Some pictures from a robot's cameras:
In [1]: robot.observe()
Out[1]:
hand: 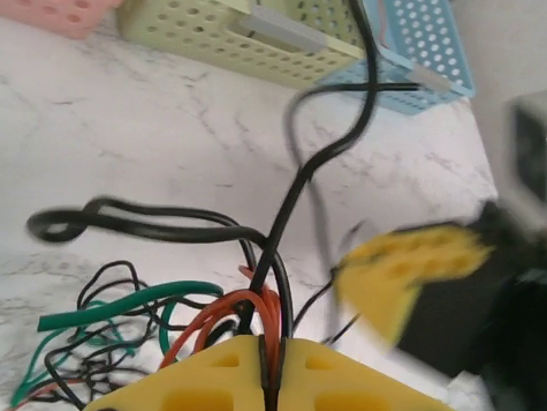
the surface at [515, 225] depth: 22 cm
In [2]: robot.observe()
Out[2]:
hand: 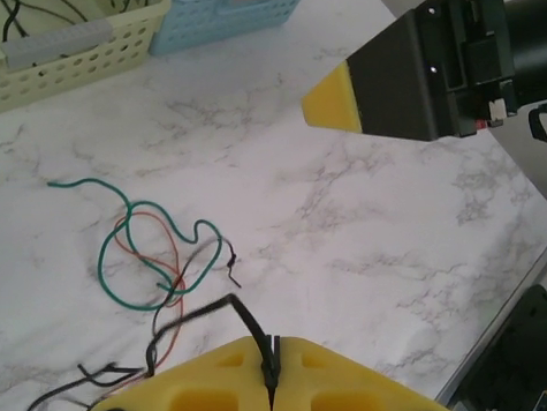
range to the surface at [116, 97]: 41 cm
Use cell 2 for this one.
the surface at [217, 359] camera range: 8 cm
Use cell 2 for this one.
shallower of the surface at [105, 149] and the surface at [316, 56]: The surface at [105, 149]
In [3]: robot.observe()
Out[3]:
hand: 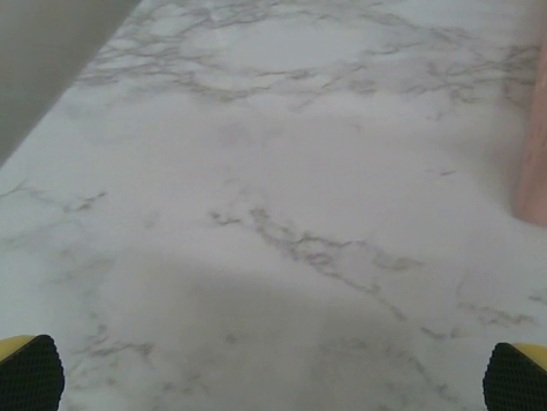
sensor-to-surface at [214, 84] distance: 27 cm
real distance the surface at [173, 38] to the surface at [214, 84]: 7 cm
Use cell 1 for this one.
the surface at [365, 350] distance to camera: 40 cm
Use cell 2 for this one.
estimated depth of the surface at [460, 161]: 58 cm
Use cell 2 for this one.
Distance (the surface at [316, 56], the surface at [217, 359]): 52 cm
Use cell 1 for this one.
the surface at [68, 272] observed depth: 26 cm
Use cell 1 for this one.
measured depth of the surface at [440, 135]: 64 cm
